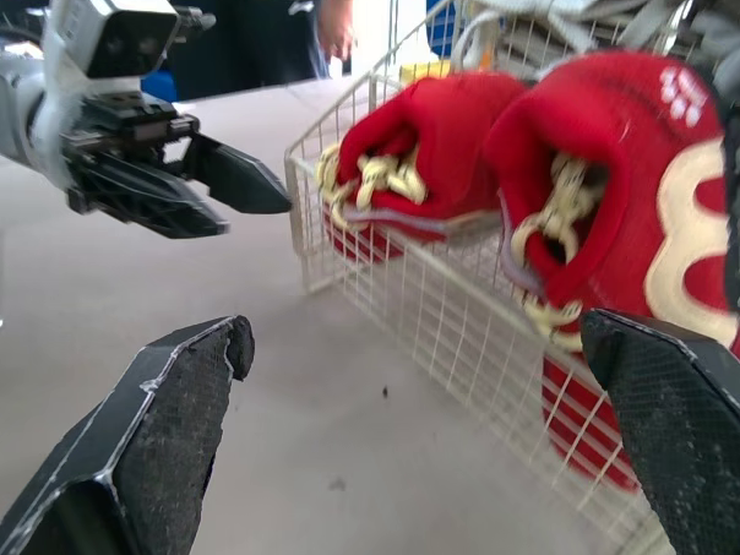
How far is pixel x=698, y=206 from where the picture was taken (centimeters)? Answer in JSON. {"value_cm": 14}
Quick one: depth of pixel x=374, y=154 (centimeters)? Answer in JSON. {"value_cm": 22}
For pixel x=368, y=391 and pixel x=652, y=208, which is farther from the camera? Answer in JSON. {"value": "pixel x=368, y=391"}
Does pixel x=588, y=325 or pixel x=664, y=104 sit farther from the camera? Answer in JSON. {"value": "pixel x=664, y=104"}
